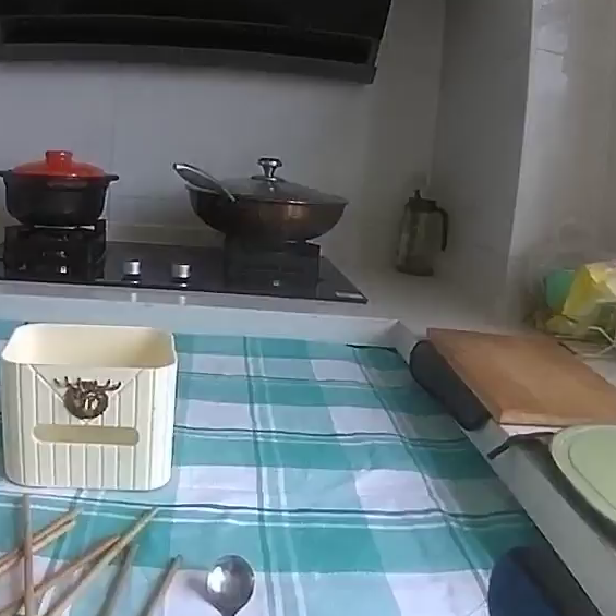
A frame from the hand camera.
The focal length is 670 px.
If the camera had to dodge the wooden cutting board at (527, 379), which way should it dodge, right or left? left
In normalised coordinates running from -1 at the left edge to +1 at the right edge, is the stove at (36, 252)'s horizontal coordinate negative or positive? negative
